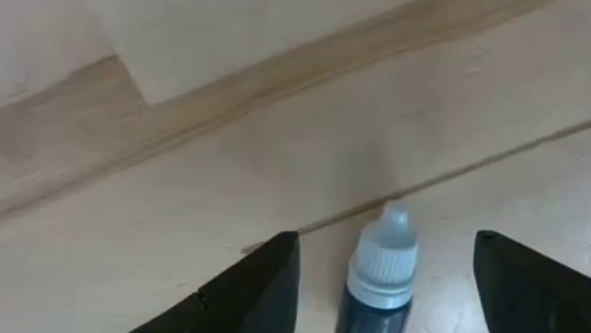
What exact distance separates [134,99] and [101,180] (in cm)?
2.3

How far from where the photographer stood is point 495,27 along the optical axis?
0.328 feet

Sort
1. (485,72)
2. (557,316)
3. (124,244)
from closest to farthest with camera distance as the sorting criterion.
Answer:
(557,316) → (485,72) → (124,244)

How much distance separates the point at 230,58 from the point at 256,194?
0.03 meters

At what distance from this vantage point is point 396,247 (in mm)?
112

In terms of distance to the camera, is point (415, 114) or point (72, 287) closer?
point (415, 114)

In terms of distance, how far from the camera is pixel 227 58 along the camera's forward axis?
10.4cm

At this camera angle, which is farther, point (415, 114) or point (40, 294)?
point (40, 294)

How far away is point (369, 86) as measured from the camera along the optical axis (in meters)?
0.11

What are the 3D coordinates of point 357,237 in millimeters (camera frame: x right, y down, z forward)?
(17, 19, 126)

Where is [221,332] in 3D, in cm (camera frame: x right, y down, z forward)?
(-1.0, 2.2, 6.4)

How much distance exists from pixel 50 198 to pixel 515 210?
0.391ft

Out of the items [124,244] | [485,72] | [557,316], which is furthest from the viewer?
[124,244]

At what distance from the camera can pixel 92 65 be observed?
10.5cm

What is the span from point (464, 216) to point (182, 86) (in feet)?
0.26

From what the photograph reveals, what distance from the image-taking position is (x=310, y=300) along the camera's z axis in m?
0.14

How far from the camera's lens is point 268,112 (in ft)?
0.36

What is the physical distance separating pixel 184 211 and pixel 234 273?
0.141 ft

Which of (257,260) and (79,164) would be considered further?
(79,164)

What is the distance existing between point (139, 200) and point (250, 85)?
0.134 feet

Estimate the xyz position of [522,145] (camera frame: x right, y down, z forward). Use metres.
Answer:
(0.058, -0.005, 0.113)

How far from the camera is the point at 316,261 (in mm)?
130

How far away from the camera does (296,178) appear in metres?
0.12
